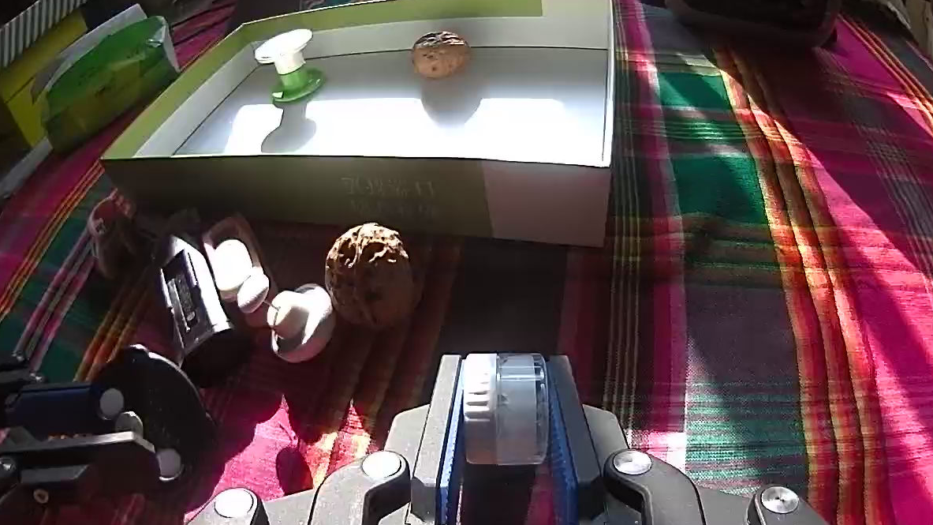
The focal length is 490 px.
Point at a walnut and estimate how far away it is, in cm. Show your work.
Pixel: (442, 53)
Endpoints: (411, 58), (469, 51)
Size in pixels = √((469 - 411)² + (58 - 51)²) = 58 px
Actual size ≈ 2.9 cm
Depth = focal length · actual size / size in pixels = 490 · 2.9 / 58 = 24.5 cm
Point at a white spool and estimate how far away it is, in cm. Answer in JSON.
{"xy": [302, 324], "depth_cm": 13.6}
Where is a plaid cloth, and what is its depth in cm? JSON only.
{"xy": [858, 272], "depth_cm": 14.3}
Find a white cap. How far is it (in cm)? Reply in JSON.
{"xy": [507, 410], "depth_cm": 10.4}
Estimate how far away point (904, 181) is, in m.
0.170
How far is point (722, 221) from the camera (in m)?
0.166
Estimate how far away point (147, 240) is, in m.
0.194
